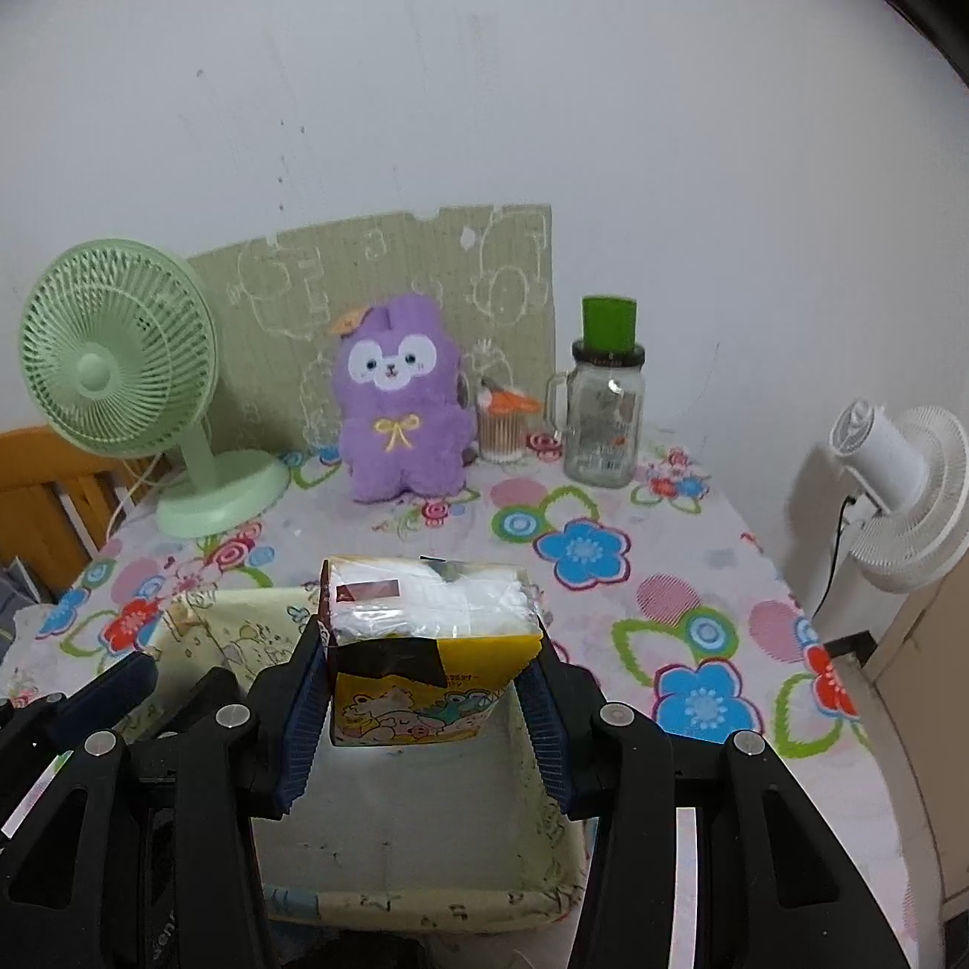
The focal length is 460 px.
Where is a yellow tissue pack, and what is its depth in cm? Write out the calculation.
Pixel: (425, 640)
Opposite edges: (326, 651), (537, 651)
Size in the image = 537 - 326 = 211 px
Actual size ~ 4.5 cm
Depth = focal length * actual size / size in the image = 460 * 4.5 / 211 = 9.8 cm
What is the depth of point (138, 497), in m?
0.604
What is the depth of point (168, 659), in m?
0.204
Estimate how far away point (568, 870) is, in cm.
10.3
